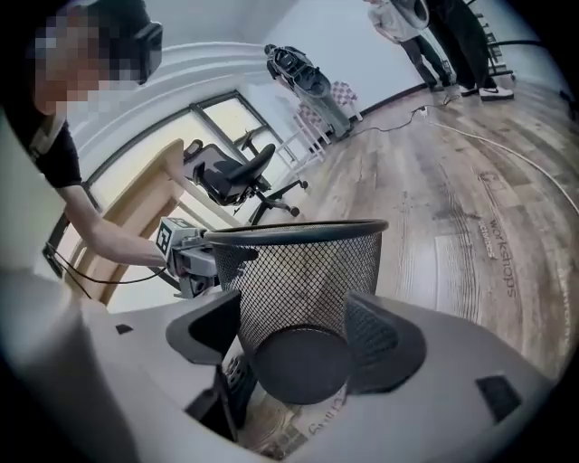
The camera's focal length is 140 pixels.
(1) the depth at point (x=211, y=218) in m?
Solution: 1.49
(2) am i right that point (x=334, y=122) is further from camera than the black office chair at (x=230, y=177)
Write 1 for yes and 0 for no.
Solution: 1
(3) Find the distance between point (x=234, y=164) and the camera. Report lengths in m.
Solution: 1.19
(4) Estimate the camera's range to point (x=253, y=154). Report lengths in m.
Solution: 1.12
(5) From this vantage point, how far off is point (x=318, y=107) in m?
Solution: 1.43
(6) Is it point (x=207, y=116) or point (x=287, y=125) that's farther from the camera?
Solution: point (x=287, y=125)
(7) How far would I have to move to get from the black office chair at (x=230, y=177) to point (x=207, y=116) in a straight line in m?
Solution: 1.72
